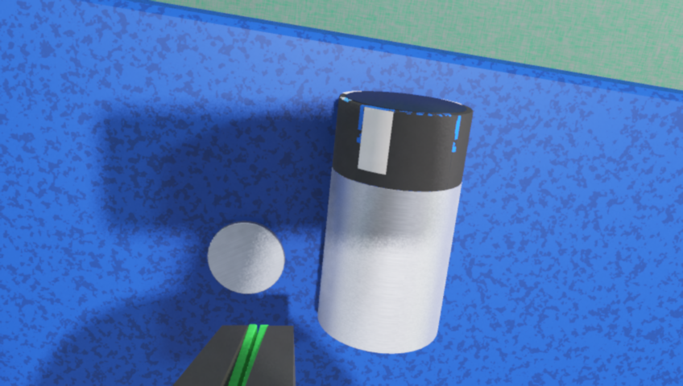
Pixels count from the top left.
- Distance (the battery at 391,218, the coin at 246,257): 5.5 cm.
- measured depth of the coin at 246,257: 17.8 cm.
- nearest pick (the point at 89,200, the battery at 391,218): The battery at 391,218.
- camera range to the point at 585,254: 17.9 cm.
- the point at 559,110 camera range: 16.7 cm.
